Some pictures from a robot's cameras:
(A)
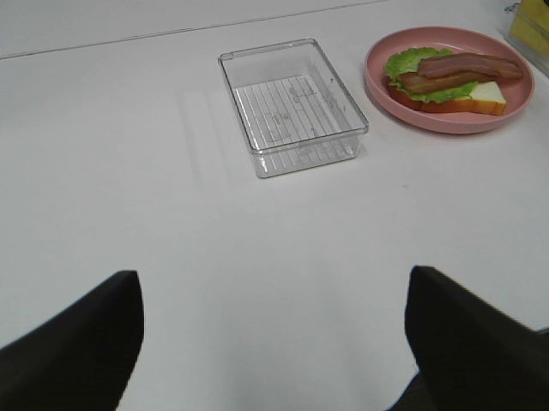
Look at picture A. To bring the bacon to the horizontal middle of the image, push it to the left.
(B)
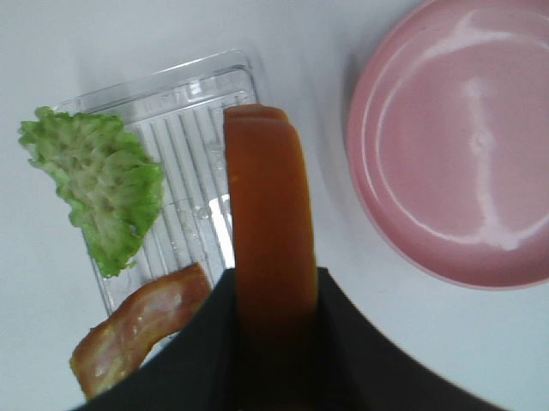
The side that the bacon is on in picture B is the left.
